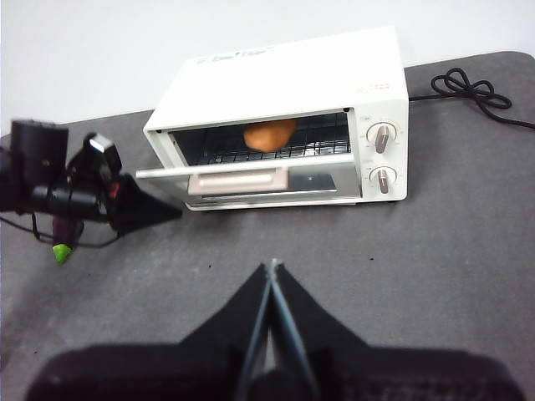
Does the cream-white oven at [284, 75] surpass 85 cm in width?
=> No.
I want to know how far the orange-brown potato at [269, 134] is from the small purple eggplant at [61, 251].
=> Approximately 42.4 cm.
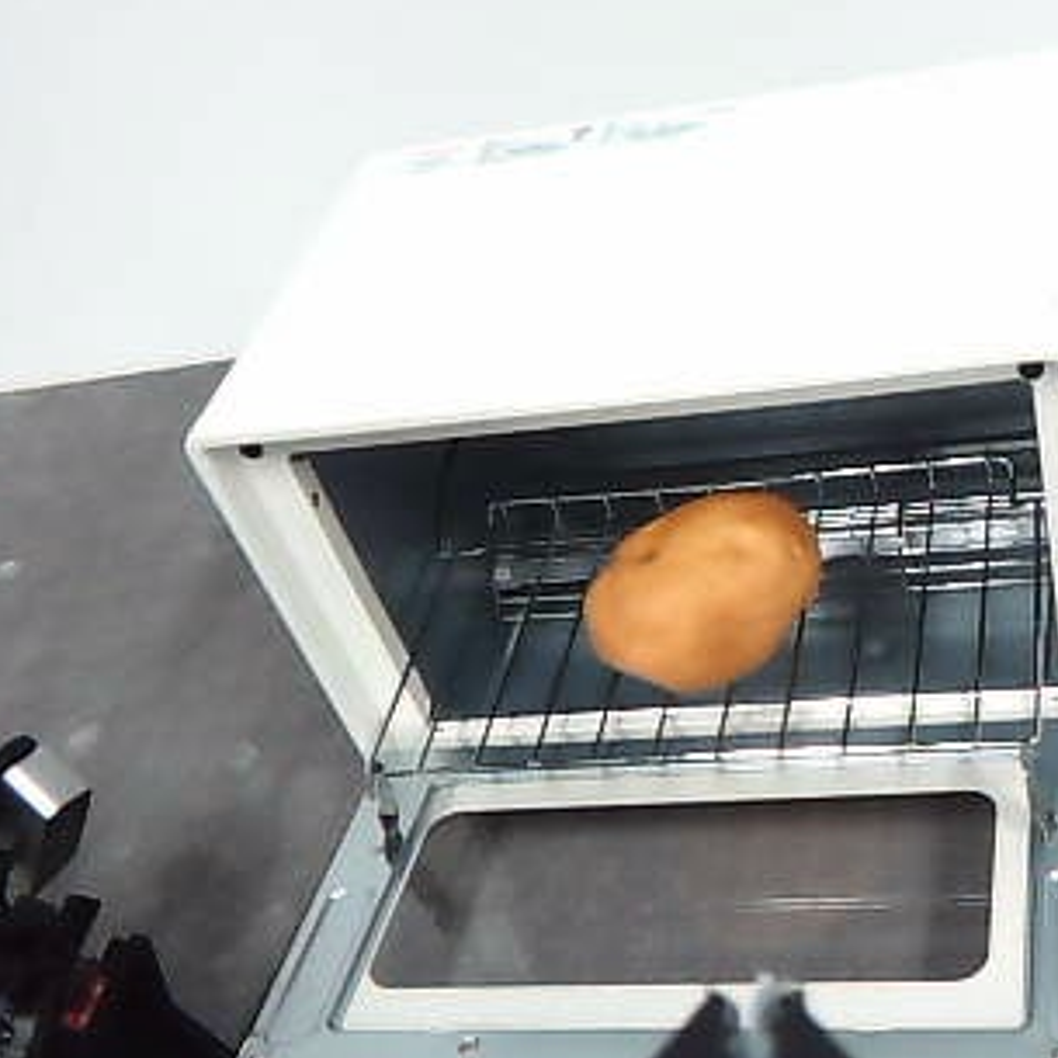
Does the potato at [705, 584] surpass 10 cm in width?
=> No.
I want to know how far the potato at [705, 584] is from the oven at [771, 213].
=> Approximately 13.6 cm.
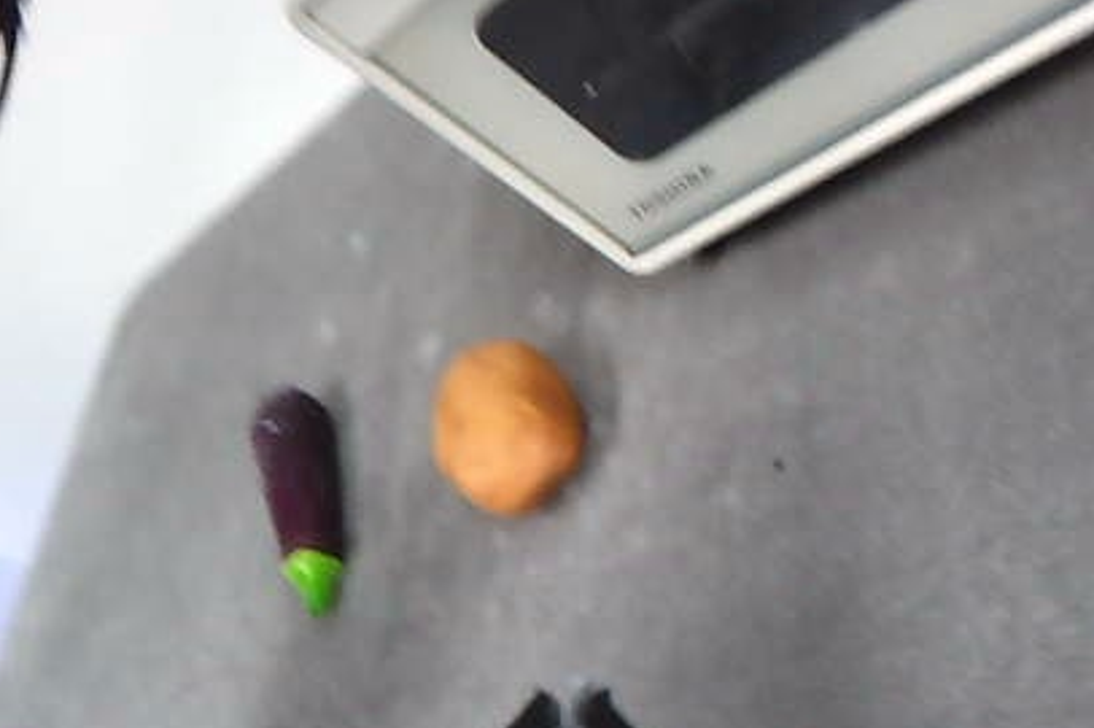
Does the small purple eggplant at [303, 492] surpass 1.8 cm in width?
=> Yes.
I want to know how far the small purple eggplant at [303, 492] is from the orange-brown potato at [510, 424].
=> Approximately 19.4 cm.
